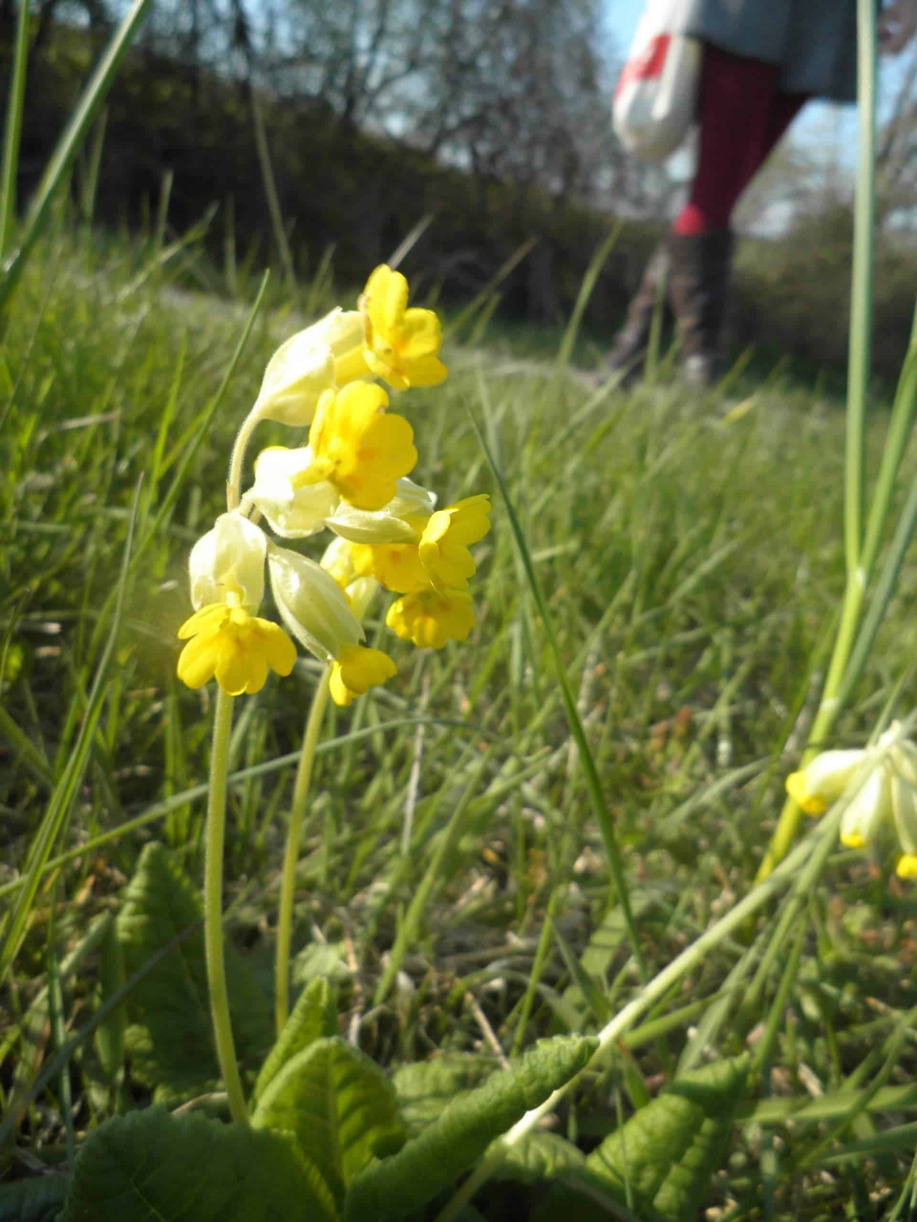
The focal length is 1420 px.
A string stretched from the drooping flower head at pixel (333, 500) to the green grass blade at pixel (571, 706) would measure 6.1 cm.
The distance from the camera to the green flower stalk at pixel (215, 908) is 23.7 cm.
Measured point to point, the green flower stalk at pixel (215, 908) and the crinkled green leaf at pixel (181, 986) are 7.8 cm apart.
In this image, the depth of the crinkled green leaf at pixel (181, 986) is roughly 30.7 cm.
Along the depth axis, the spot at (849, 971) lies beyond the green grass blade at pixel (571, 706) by 9.0 cm.
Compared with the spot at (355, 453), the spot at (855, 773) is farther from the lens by 8.3 cm.
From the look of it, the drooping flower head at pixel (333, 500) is 23.5 cm from the camera.
